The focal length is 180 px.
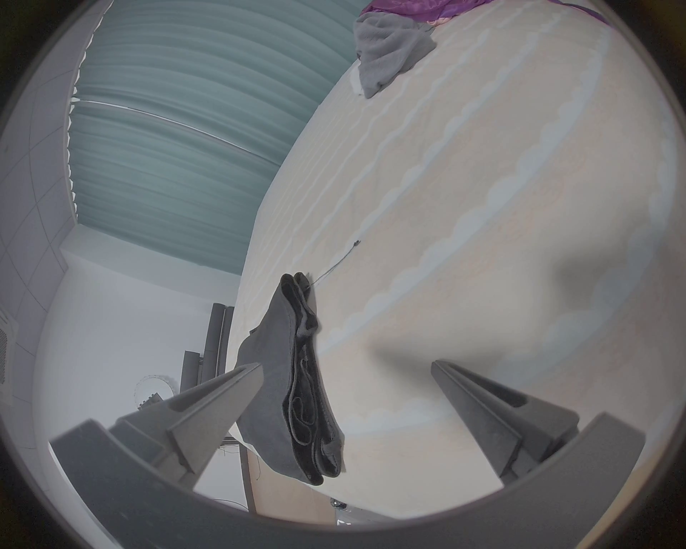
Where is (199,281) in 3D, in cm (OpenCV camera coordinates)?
(-178.4, 8.0, 196.7)

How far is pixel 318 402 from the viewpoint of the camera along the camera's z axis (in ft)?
0.495

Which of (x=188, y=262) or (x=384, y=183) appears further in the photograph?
(x=188, y=262)

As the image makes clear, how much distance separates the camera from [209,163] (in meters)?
1.223

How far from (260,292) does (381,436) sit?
1.389ft

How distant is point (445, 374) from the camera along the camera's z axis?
0.074 meters

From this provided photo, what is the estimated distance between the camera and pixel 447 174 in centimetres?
11.3

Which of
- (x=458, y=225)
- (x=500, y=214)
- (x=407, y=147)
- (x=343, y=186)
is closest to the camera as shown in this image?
(x=500, y=214)

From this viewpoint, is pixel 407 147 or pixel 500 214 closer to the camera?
pixel 500 214

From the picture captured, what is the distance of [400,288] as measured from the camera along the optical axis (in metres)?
0.124

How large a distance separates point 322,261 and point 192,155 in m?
1.816

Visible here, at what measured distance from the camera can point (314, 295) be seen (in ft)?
0.704

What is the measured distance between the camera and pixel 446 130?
0.393ft

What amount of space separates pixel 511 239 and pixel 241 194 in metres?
1.924

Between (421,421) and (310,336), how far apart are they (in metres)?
0.137

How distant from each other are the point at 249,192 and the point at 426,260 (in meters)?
1.839

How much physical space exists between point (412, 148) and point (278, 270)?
312 mm

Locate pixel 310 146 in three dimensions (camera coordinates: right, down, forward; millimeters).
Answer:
(-106, -420, 531)

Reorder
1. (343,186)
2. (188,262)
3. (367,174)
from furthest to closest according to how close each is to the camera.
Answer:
1. (188,262)
2. (343,186)
3. (367,174)

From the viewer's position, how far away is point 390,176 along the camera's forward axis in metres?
0.163

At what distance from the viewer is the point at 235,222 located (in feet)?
5.690

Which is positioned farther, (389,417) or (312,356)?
(312,356)

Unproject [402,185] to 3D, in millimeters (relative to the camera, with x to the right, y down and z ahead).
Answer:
(52, -78, 148)
